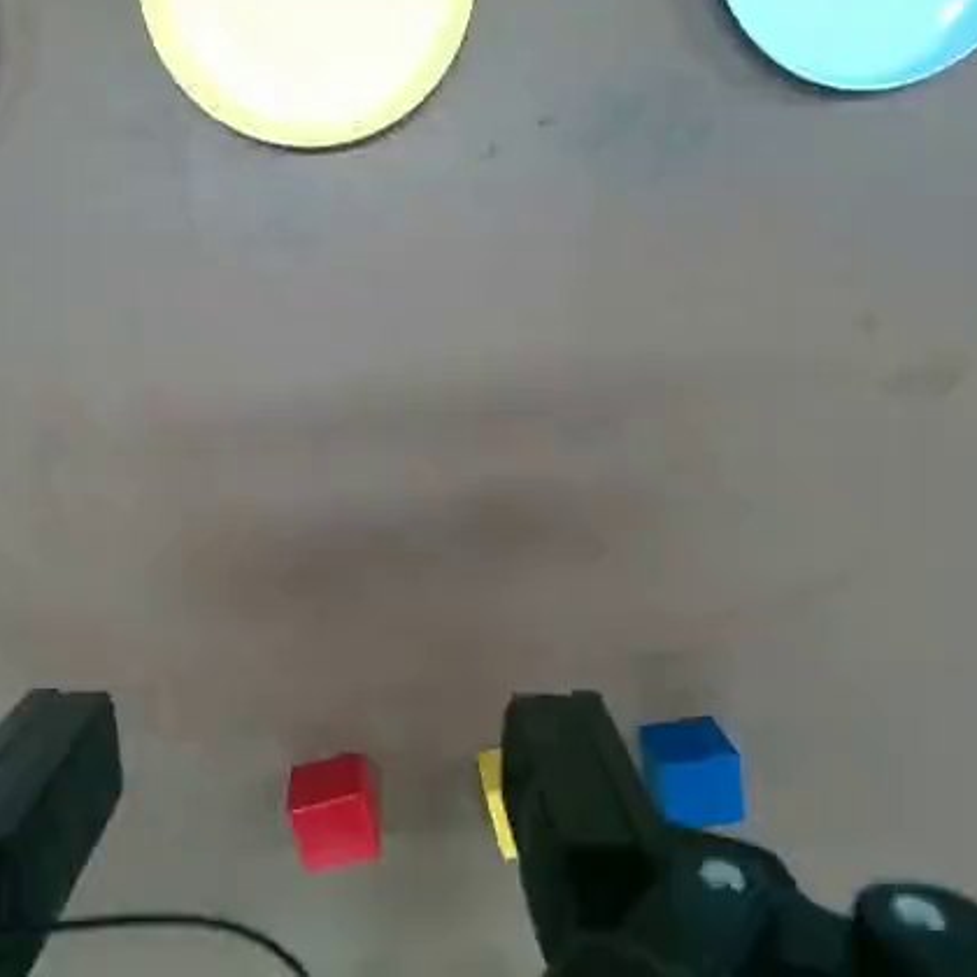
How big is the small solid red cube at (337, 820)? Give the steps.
Actual size ≈ 6.4 cm
Endpoints: (324, 761), (347, 866)
Apparent size = √((347 - 324)² + (866 - 761)²) = 107 px
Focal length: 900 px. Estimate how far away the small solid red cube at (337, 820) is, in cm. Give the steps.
Distance = focal length · actual size / apparent size = 900 · 6.4 / 107 = 53.8 cm
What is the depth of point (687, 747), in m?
0.572
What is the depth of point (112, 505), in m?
0.568
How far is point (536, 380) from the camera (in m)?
0.556
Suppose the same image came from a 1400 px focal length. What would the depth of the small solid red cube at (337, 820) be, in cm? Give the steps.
Distance = focal length · actual size / apparent size = 1400 · 6.4 / 107 = 83.7 cm
